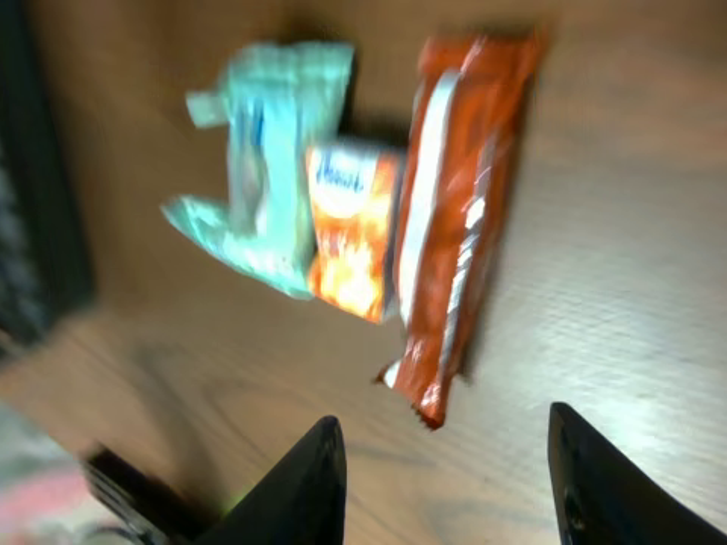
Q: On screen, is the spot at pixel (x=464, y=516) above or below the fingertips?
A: below
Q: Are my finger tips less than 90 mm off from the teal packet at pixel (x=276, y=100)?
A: no
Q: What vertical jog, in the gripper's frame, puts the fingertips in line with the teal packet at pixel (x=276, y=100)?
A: up by 50 mm
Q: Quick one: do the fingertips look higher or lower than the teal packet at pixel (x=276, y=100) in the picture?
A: lower
